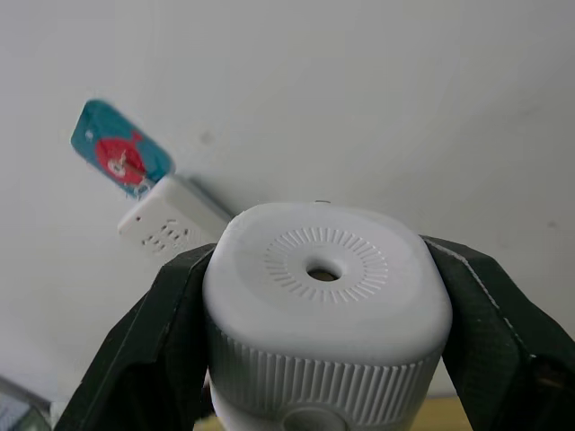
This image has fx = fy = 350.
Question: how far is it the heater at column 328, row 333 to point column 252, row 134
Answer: 201 millimetres

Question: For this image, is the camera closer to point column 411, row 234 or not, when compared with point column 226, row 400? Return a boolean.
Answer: False

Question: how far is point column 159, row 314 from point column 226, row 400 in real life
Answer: 28 millimetres

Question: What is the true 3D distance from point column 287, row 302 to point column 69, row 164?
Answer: 328 millimetres

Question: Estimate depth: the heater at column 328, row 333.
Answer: 67 millimetres

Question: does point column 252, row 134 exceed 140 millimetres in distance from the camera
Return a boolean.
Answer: True

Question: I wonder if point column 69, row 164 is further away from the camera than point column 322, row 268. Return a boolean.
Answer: True

